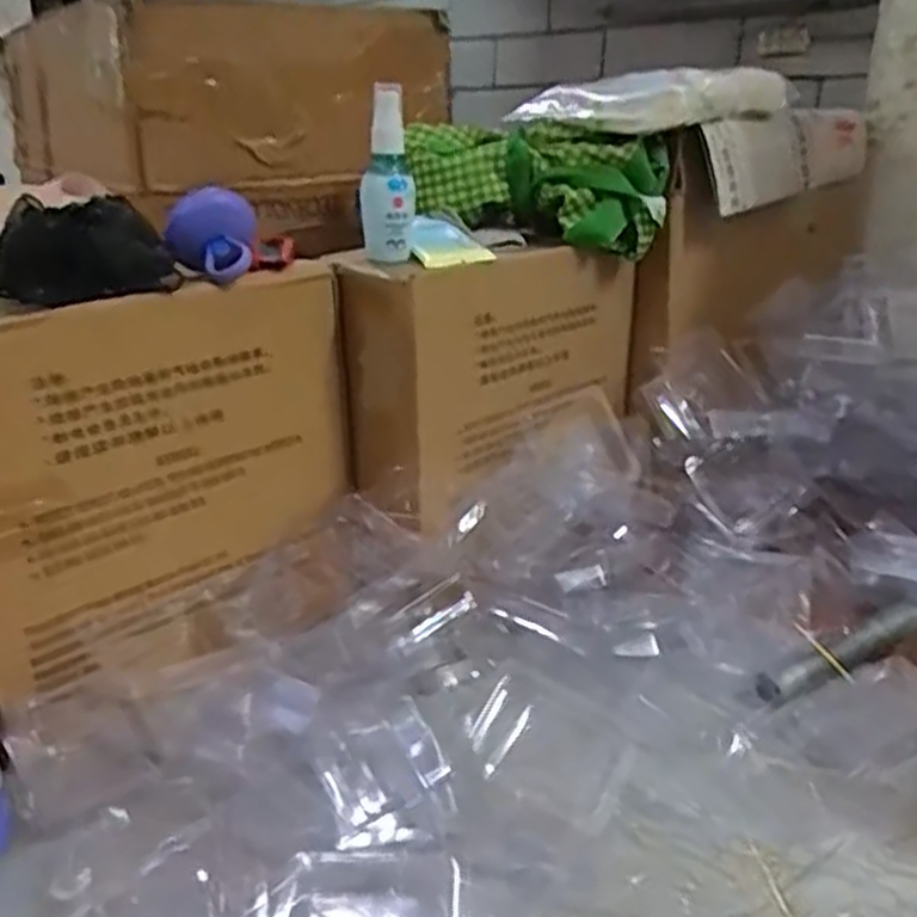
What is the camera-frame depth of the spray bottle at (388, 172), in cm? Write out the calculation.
Edge pixels: (388, 82), (387, 264)
True size across the view ~ 12.9 cm
Size in pixels = sqrt((388 - 387)**2 + (264 - 82)**2) = 182 px
Focal length ~ 900 px
Depth = focal length * true size / size in pixels = 900 * 12.9 / 182 = 63.8 cm
